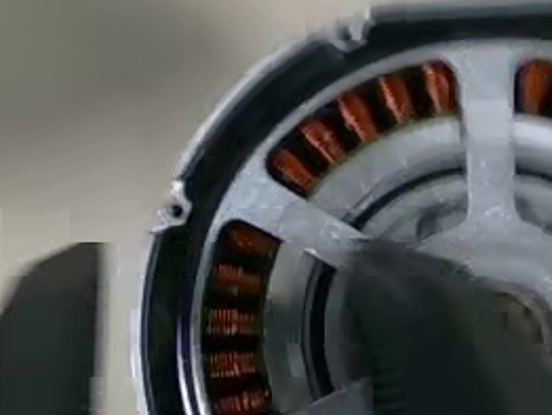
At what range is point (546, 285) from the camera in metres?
0.094

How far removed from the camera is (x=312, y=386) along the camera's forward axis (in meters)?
0.095

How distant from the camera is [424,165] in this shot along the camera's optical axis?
0.096 metres

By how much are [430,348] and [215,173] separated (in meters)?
0.032

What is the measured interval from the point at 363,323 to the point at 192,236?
23mm

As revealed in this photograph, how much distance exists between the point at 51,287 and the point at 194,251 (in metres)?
0.023

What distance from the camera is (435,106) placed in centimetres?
9.7

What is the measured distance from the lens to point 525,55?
3.76 inches

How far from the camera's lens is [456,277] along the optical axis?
3.19 inches

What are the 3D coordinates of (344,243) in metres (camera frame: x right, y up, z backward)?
(0.007, -0.004, -0.094)

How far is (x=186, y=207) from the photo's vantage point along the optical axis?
96 millimetres

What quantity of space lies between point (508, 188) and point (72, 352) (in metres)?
0.051

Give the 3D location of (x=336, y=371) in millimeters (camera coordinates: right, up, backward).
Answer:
(6, -18, -95)

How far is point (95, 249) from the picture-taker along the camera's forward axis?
0.276 feet

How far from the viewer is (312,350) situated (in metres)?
0.096

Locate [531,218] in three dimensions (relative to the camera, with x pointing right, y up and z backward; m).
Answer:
(0.027, -0.001, -0.095)

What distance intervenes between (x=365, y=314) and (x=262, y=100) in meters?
0.028

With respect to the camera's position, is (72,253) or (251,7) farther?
(251,7)

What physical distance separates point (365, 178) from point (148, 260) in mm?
26

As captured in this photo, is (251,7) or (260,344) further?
(251,7)
